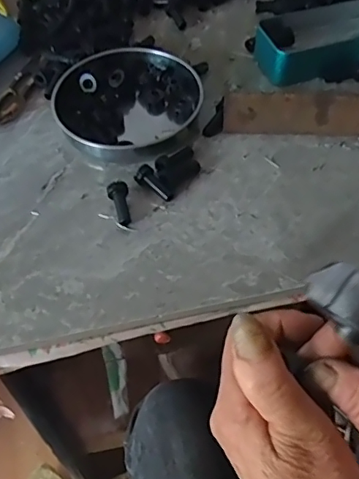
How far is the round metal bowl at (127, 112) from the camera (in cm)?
49.0
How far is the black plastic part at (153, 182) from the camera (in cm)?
43.7
